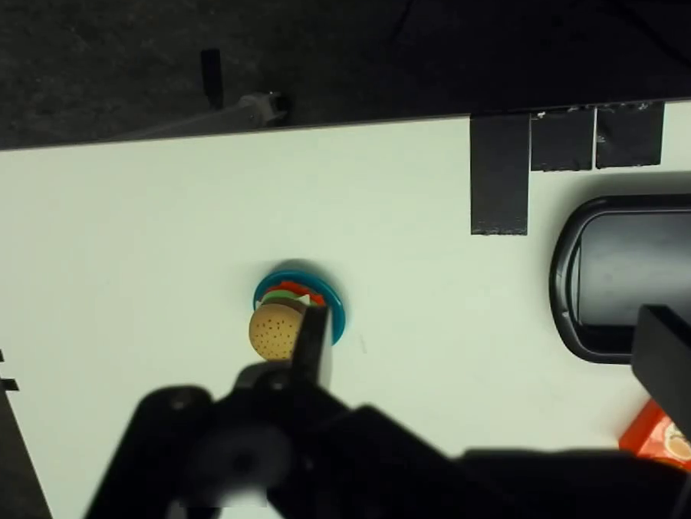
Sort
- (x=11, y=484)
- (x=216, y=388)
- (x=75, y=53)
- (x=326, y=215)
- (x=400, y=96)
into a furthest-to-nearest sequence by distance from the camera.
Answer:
(x=11, y=484) > (x=75, y=53) > (x=400, y=96) > (x=216, y=388) > (x=326, y=215)

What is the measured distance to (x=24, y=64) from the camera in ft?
4.882

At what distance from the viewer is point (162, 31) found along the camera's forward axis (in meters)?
1.354

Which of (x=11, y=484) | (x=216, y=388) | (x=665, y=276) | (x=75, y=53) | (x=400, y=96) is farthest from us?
(x=11, y=484)

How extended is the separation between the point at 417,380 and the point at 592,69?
872mm

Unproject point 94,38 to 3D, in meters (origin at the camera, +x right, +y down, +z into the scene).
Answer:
(-0.614, -0.542, 1.408)

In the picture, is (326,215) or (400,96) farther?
(400,96)

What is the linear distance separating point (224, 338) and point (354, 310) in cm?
15.9

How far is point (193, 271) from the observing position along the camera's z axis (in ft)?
2.001

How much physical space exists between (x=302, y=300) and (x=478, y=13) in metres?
0.883

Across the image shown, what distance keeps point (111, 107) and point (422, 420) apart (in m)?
1.235

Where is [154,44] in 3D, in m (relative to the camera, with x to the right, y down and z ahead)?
(-0.458, -0.518, 1.372)

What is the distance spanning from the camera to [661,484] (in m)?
0.087

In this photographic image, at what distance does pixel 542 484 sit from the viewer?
89mm

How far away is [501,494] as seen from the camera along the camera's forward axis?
3.07 inches

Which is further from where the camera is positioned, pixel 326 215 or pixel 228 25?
pixel 228 25

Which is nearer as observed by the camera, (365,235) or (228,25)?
(365,235)

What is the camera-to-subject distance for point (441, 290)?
0.543 metres

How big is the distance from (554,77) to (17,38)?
1319 millimetres

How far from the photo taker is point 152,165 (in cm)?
57.4

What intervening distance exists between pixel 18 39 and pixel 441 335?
1441mm

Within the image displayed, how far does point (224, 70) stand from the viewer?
1.349 meters

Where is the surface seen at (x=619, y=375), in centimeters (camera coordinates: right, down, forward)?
(26.2, 11.1, 52.8)
